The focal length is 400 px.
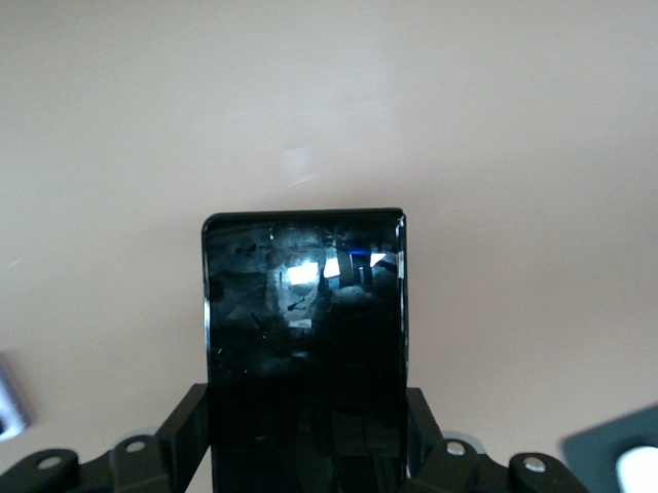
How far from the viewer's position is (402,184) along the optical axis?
0.366 m

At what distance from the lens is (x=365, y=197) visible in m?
0.367

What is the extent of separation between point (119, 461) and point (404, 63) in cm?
34.2

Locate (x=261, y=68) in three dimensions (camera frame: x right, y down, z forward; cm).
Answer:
(-6.0, -15.6, 33.7)

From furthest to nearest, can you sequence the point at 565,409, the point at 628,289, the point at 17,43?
the point at 565,409, the point at 628,289, the point at 17,43

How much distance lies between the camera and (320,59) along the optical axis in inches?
13.29

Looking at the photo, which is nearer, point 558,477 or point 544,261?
point 558,477

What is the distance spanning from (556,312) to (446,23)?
0.969ft

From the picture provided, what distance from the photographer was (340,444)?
132 millimetres

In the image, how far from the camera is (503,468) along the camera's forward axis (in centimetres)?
10.8

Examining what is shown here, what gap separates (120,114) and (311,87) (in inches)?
6.52

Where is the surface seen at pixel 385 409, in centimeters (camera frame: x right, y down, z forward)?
(1.7, 5.2, 13.1)

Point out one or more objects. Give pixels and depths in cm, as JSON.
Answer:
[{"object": "slim black phone", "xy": [303, 340], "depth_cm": 13.2}]

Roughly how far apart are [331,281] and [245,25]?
290mm

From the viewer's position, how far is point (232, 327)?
5.24 inches

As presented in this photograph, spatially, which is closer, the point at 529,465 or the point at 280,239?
the point at 529,465

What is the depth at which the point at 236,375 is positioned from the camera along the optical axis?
0.134 metres

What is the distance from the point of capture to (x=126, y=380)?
0.399 meters
